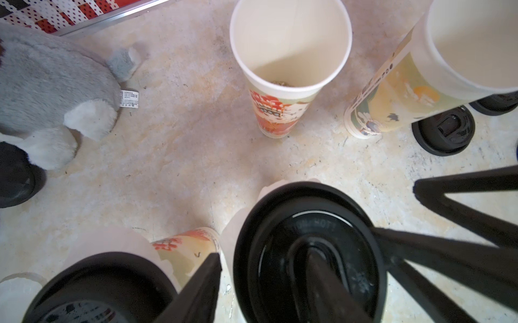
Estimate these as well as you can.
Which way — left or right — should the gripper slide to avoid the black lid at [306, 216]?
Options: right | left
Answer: left
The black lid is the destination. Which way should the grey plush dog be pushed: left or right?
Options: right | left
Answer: right
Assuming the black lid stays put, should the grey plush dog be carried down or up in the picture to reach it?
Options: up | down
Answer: down
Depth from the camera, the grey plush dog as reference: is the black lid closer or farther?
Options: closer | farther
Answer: closer
